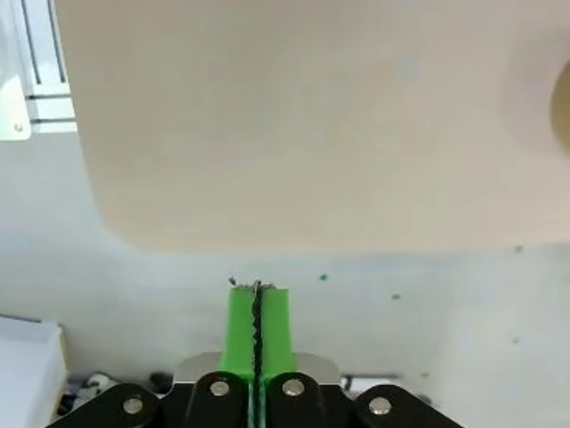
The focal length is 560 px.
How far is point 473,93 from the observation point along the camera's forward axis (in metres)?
0.428

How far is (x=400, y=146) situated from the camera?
45.3cm

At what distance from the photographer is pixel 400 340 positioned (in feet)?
5.971

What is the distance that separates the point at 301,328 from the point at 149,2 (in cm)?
150.9

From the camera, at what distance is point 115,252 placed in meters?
1.646

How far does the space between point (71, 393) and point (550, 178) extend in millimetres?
1934

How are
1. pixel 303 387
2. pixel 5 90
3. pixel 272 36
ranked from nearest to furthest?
pixel 303 387, pixel 272 36, pixel 5 90

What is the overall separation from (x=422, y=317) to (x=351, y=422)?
173.7 cm

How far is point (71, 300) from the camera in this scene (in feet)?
5.777

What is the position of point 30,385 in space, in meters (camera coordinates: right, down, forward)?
(-0.784, 0.553, 1.583)

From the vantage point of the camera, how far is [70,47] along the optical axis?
1.315 ft

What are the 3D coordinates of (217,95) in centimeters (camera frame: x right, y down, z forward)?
(-5.2, -9.2, 42.6)

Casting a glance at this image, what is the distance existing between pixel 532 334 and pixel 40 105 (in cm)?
177.1

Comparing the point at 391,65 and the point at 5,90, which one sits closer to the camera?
the point at 391,65

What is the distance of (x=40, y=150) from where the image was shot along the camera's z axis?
1461mm

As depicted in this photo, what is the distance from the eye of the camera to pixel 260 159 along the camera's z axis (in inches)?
18.05

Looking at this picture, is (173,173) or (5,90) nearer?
(173,173)

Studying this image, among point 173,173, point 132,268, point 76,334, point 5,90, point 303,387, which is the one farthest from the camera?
point 76,334

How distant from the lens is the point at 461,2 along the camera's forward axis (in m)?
0.388

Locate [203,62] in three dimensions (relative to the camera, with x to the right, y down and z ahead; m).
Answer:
(-0.061, -0.114, 0.411)

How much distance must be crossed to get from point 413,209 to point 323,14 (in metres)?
0.190

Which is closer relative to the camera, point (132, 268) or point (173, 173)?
point (173, 173)

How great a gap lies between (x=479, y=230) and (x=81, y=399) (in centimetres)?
175.8
